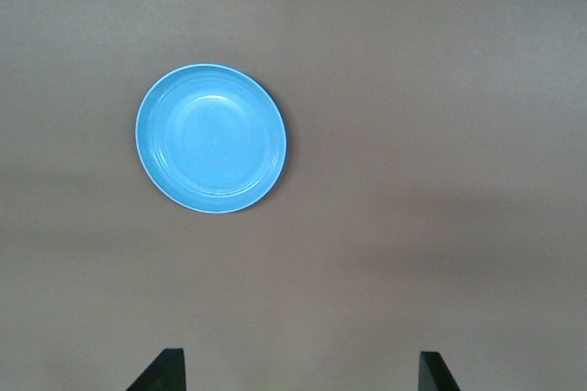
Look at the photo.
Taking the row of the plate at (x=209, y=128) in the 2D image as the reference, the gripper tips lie below it.
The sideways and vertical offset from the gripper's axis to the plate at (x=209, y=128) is 5.9 inches left and 5.2 inches up.
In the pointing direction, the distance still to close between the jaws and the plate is 15.5 inches.
